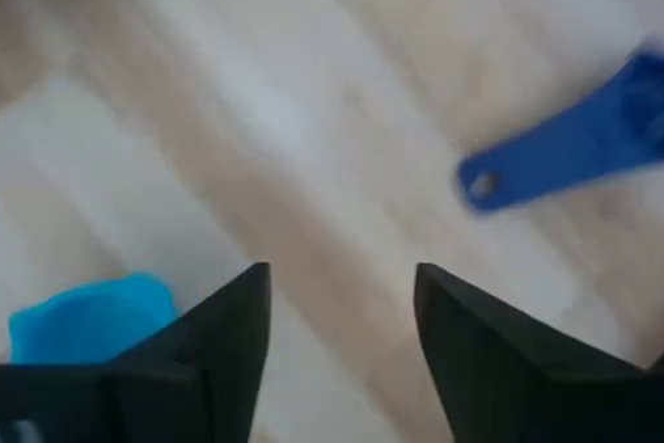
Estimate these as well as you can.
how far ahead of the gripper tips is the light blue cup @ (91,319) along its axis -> approx. 2.9 cm
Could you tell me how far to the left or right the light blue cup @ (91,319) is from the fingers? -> left 8.5 cm
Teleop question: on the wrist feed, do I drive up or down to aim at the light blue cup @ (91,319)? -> down
